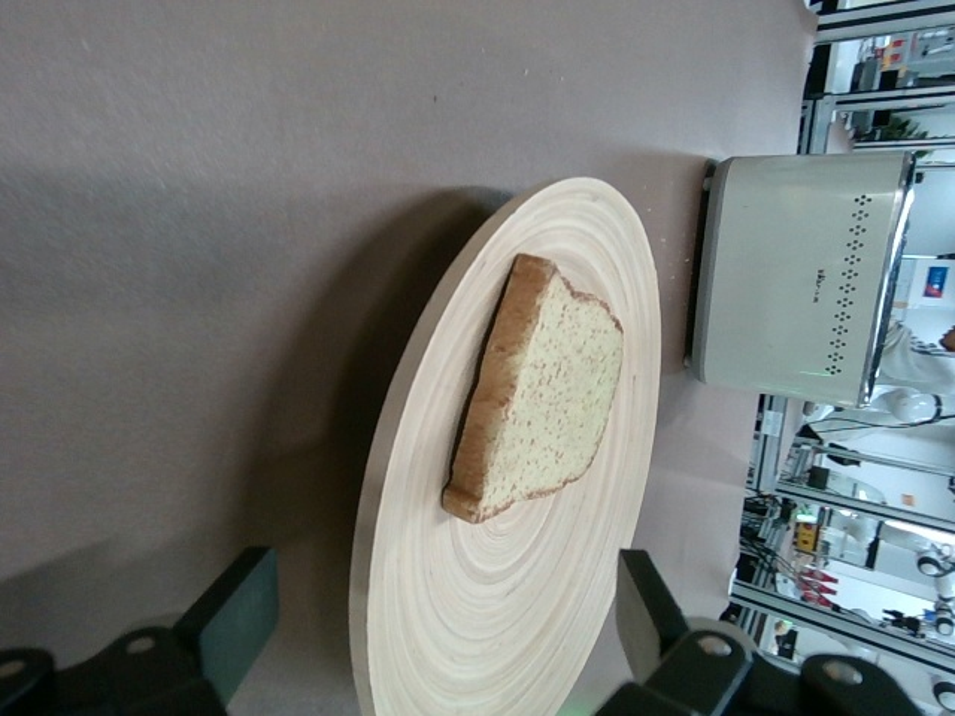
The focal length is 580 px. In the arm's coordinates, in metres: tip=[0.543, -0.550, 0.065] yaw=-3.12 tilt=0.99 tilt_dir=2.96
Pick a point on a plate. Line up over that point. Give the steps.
Plate: at (493, 597)
Going straight down, the gripper lands at: (371, 552)
Offset right in the image ≈ 0.108 m
Offset up in the image ≈ -0.094 m
Image right, in the arm's axes = (cos(yaw), sin(yaw)) = (cos(-3.12), sin(-3.12)) = (-1.000, -0.022)
Image up, in the arm's axes = (-sin(yaw), cos(yaw)) = (0.022, -1.000)
Move = offset right × image right + offset up × image up = 0.108 × (-1.000, -0.022) + (-0.094) × (0.022, -1.000) = (-0.110, 0.092) m
Target = tip + move = (0.543, -0.550) + (-0.110, 0.092) = (0.433, -0.458) m
Length of the move = √((-0.110)² + 0.092²) = 0.143 m
Lined up before the move (within 0.02 m)? 0.143 ≥ 0.02, so no
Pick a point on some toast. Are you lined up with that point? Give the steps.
Toast: at (537, 396)
Going straight down, the gripper lands at: (371, 552)
Offset right in the image ≈ 0.115 m
Offset up in the image ≈ 0.020 m
Image right, in the arm's axes = (cos(yaw), sin(yaw)) = (cos(-3.12), sin(-3.12)) = (-1.000, -0.022)
Image up, in the arm's axes = (-sin(yaw), cos(yaw)) = (0.022, -1.000)
Move = offset right × image right + offset up × image up = 0.115 × (-1.000, -0.022) + 0.020 × (0.022, -1.000) = (-0.115, -0.023) m
Target = tip + move = (0.543, -0.550) + (-0.115, -0.023) = (0.428, -0.573) m
Length of the move = √((-0.115)² + (-0.023)²) = 0.117 m
Lined up (within 0.02 m)? 0.117 ≥ 0.02, so no
